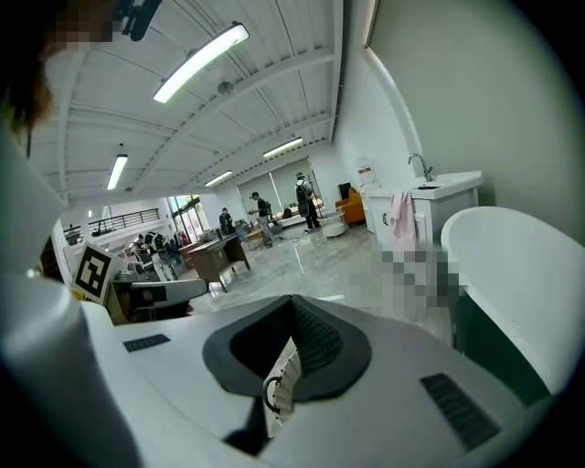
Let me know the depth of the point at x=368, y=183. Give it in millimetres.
2136 millimetres
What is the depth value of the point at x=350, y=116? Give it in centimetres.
211.9 centimetres
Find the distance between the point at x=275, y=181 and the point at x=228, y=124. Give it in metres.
2.619 metres
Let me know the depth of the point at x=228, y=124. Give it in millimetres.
2316 millimetres
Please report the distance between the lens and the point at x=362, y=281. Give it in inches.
48.8 inches
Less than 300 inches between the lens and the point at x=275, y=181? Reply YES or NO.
YES
